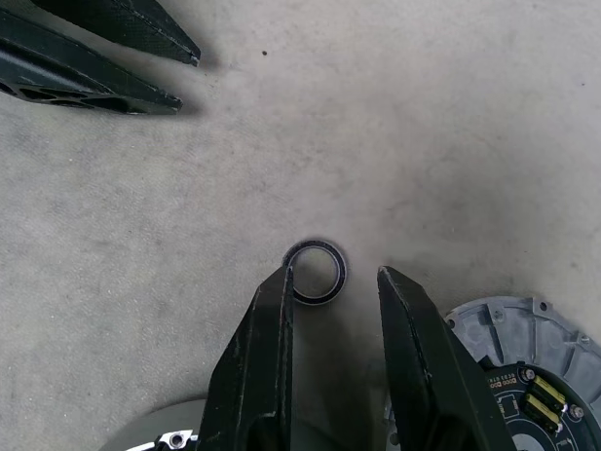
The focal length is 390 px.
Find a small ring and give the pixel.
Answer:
(316,272)

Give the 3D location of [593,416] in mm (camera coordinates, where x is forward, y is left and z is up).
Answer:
(109, -82, -54)

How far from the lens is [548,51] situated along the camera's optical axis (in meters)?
0.141

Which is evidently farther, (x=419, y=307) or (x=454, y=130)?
(x=454, y=130)

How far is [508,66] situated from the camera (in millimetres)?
139

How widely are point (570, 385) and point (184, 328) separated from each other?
0.112m

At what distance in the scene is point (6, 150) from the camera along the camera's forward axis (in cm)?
11.3

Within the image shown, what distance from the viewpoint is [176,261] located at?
11.4 cm

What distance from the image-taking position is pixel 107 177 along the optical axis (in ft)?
0.380

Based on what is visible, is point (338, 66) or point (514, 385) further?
point (338, 66)

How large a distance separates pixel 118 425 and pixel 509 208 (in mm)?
137

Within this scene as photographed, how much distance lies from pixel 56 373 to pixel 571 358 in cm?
14.7

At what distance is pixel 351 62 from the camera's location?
0.131m

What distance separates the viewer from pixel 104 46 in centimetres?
12.0

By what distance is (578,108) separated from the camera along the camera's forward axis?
13.9 centimetres

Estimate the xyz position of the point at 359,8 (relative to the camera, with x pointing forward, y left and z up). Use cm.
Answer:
(13.5, -2.1, 7.6)
